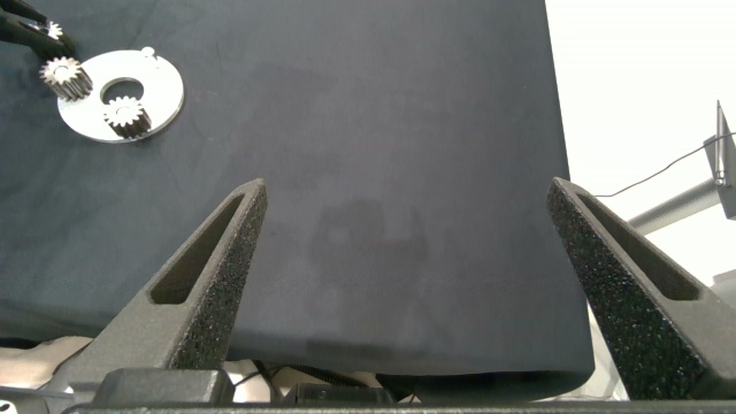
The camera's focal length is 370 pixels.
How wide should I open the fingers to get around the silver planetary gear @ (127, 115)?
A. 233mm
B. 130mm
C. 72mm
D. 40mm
D
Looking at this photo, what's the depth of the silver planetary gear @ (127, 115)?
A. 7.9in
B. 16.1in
B
